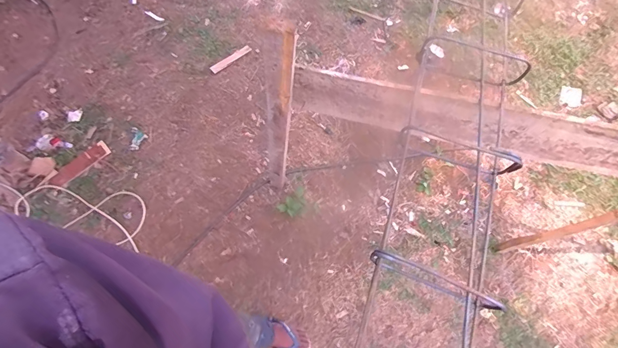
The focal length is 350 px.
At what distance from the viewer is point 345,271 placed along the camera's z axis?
4.554 ft

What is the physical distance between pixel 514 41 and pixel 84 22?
95.07 inches

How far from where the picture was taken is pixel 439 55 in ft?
5.974

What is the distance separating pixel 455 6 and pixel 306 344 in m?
1.983

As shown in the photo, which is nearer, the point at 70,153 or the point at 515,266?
the point at 515,266

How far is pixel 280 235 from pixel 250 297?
0.267 metres

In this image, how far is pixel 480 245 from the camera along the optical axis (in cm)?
143.3

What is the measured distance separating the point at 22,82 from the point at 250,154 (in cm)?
129.3

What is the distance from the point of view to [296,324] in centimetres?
132.0

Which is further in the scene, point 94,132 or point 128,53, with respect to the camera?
point 128,53

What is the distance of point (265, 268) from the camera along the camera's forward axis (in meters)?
1.385

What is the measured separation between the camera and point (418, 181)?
4.991 feet

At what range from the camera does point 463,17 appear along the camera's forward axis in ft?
6.533

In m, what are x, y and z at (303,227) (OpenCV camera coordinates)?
(-0.021, 0.221, 1.439)

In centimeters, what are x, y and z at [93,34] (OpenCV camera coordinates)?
(-119.6, -77.3, 191.8)

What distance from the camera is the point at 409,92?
711 mm

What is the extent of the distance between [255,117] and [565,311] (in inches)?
61.35

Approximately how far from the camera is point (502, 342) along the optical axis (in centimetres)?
132.7

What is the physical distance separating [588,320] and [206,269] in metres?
1.552

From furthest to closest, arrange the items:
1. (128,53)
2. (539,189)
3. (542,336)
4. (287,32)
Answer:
(128,53), (539,189), (542,336), (287,32)

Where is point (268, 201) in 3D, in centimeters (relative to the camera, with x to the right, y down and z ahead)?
(-17.5, 11.9, 149.3)

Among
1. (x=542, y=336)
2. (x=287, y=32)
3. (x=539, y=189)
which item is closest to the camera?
(x=287, y=32)

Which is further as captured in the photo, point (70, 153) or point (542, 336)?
point (70, 153)
